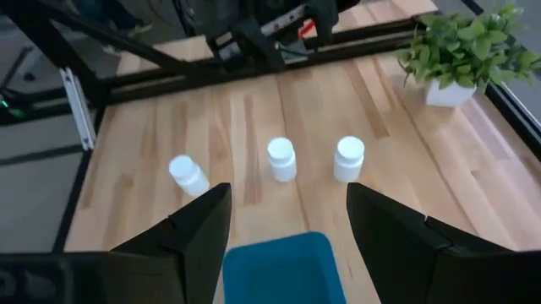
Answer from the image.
For the fingertips to be even with the bottle seen at (x=184, y=170), the arm must advance 0.256 m.
The distance from the fingertips to the white pot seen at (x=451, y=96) is 0.433 m.
To line the gripper up with the bottle seen at (x=184, y=170), it needs to move 0.129 m left.
